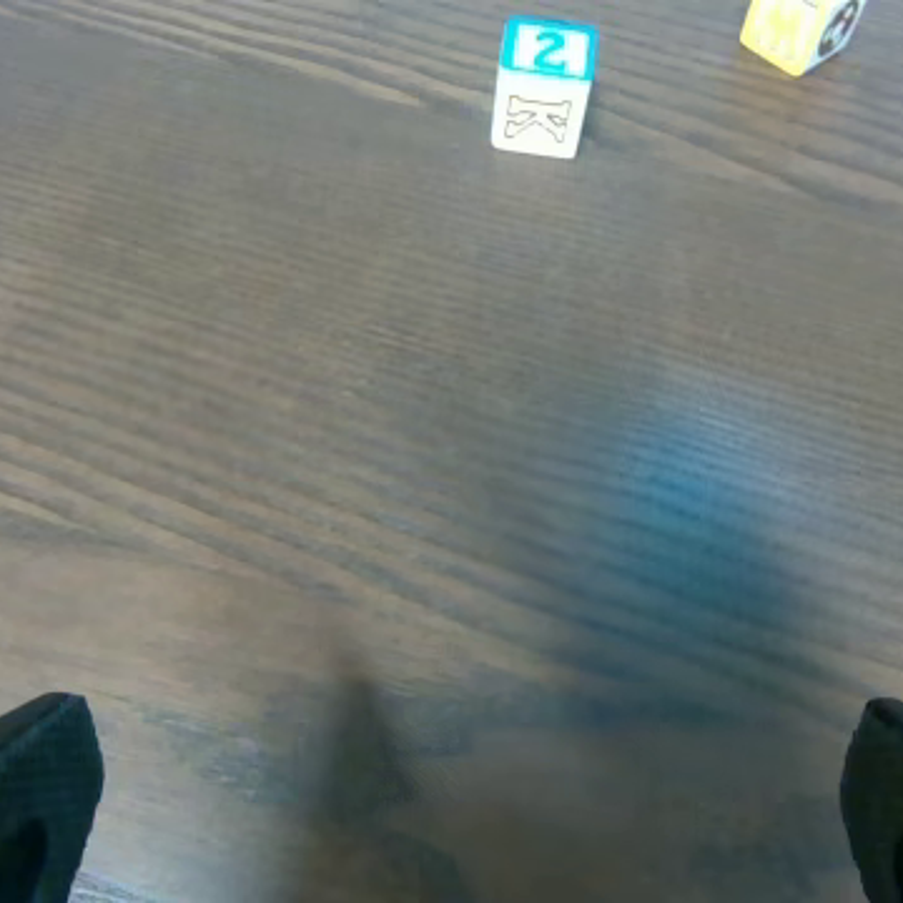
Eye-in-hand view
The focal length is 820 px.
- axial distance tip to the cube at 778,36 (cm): 27.1
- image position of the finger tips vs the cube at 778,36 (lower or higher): lower
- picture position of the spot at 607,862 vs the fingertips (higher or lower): lower
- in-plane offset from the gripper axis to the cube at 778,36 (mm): right 117 and up 79
